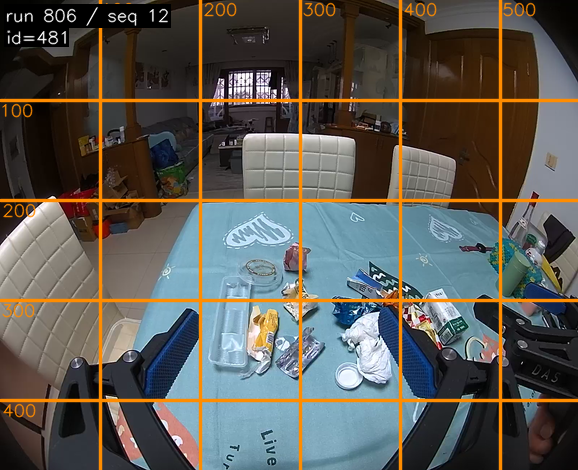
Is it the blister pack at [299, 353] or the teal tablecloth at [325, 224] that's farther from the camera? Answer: the teal tablecloth
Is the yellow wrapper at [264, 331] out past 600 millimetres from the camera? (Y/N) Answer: N
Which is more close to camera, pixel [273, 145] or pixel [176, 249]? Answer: pixel [176, 249]
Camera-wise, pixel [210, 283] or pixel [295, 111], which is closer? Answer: pixel [210, 283]
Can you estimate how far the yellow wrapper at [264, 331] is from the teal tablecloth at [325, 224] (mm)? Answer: 366 millimetres
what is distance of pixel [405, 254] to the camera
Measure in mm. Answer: 505 millimetres
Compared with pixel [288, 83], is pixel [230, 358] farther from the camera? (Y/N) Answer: N
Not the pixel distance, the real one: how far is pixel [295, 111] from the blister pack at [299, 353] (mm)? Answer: 5861 millimetres
